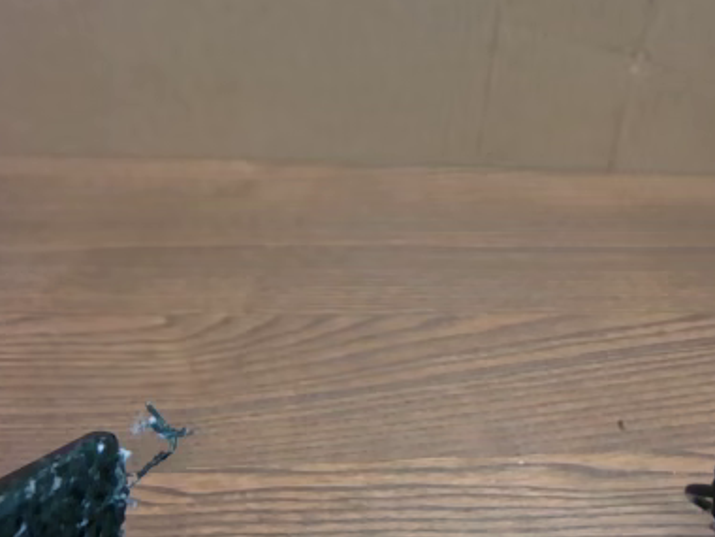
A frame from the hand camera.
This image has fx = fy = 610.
The plain brown wall seen at (x=390, y=25) and the spot at pixel (x=224, y=321) are 0.321 metres apart.
Measured from the camera, the spot at pixel (x=657, y=530) is 0.270 metres away.
The estimated depth of the plain brown wall seen at (x=390, y=25) from the camera is 0.556 metres.
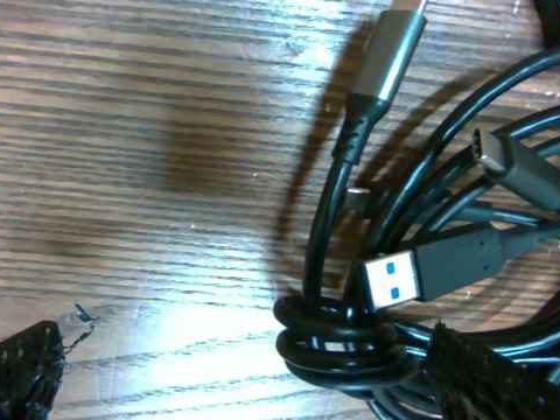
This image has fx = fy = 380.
The coil seen at (x=336, y=338) and the blue USB-A plug seen at (x=396, y=279) are 0.023 metres apart.
Measured from the camera, the spot at pixel (x=258, y=67) is 0.105 metres away.
The estimated depth of the coil seen at (x=336, y=338) from the camera is 0.099 metres.
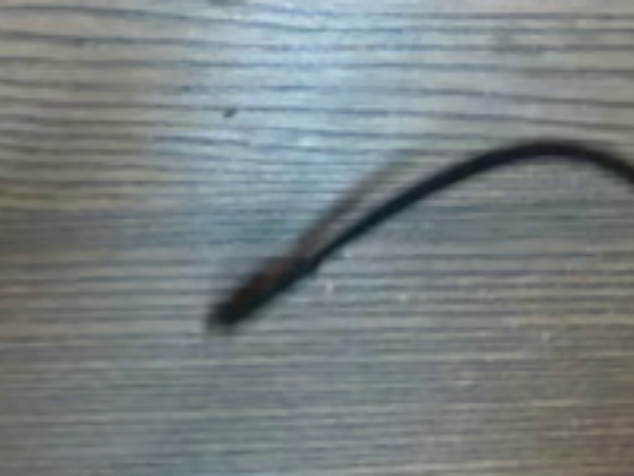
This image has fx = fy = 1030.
The spot at pixel (x=416, y=39) and the spot at pixel (x=537, y=14) are 0.033 metres apart.
Measured from the camera, the spot at pixel (x=464, y=382) is 0.280 metres away.
The estimated depth of the spot at pixel (x=147, y=449) from the camera is 0.268 metres.
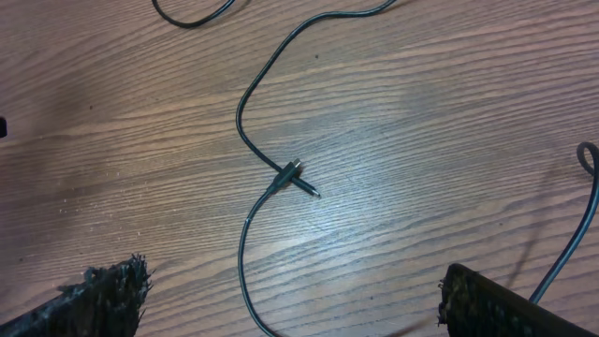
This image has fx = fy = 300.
The plug seen at (x=295, y=177) and the spot at pixel (x=180, y=40) are 0.214 metres apart.
Measured from the camera, the spot at pixel (x=174, y=72) is 0.338 metres away.
The estimated depth of the spot at pixel (x=199, y=229) from the camera is 0.288 metres.
